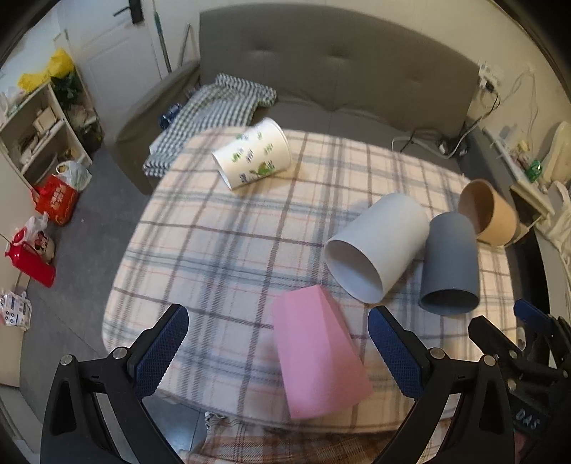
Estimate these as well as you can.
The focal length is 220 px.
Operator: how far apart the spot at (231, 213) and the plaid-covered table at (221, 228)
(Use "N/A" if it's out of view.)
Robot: ~2.3 cm
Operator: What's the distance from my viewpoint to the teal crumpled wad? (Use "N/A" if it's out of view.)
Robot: N/A
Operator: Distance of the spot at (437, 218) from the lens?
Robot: Its depth is about 20.3 cm.
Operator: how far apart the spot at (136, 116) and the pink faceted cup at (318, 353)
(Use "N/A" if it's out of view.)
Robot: roughly 82.6 cm
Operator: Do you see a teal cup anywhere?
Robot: no
